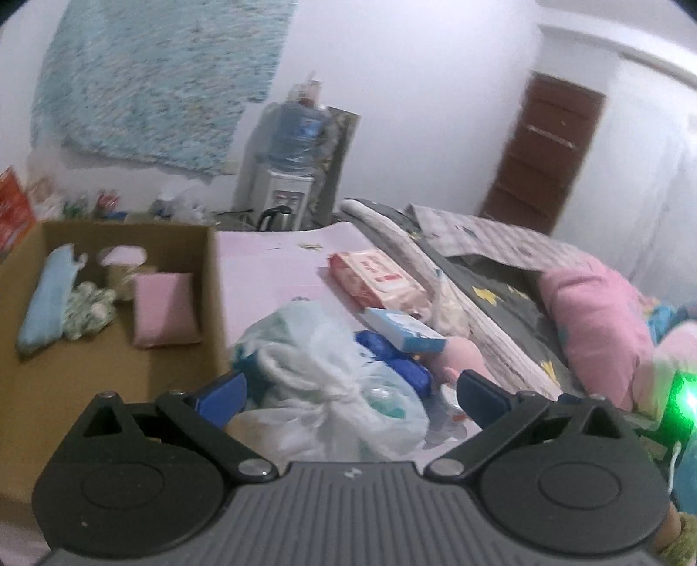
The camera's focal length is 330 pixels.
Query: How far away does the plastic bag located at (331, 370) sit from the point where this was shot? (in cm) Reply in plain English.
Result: The depth of the plastic bag located at (331, 370) is 27 centimeters.
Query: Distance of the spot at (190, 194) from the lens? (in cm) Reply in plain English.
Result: Measured from the camera, the spot at (190, 194) is 170 centimeters away.
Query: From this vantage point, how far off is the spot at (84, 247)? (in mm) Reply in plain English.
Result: Seen from the camera, the spot at (84, 247) lies at a depth of 346 millimeters.
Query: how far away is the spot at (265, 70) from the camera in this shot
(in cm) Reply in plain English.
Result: The estimated depth of the spot at (265, 70) from the camera is 147 centimeters.
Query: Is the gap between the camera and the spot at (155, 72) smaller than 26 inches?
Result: no
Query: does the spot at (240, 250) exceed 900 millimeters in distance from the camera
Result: no
